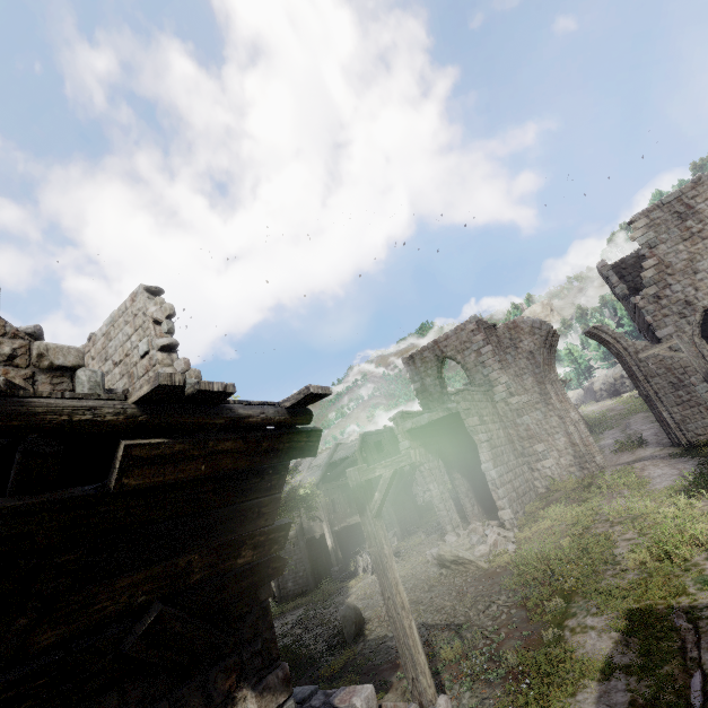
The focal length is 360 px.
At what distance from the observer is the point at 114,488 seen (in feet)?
10.9

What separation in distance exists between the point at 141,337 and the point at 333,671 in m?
10.7

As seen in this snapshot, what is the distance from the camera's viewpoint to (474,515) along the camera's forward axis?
19.7 metres

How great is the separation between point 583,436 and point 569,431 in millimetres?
646

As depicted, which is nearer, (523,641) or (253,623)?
(253,623)

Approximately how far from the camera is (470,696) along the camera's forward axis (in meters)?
7.10

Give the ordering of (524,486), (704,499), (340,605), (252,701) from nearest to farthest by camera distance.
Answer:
(252,701)
(704,499)
(340,605)
(524,486)

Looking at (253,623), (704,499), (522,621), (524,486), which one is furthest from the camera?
(524,486)

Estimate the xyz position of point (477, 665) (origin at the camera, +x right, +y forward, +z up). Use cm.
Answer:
(265, 772, -670)

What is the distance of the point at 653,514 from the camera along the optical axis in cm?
1108

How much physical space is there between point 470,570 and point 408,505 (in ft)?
60.1

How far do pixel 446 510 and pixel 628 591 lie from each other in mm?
10126

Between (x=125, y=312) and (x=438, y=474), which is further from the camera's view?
(x=438, y=474)

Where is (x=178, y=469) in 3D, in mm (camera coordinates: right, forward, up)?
(-1848, 3825, -1226)

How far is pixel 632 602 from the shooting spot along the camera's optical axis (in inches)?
291

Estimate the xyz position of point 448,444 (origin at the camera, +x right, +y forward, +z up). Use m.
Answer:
(5.70, 21.59, -5.45)

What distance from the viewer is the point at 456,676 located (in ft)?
25.7

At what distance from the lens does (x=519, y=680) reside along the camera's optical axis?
22.5 feet

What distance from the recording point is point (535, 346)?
2083 cm

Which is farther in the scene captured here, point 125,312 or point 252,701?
point 125,312

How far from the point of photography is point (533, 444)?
19.9 m

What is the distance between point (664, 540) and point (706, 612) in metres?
3.39

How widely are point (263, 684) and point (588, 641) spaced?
247 inches
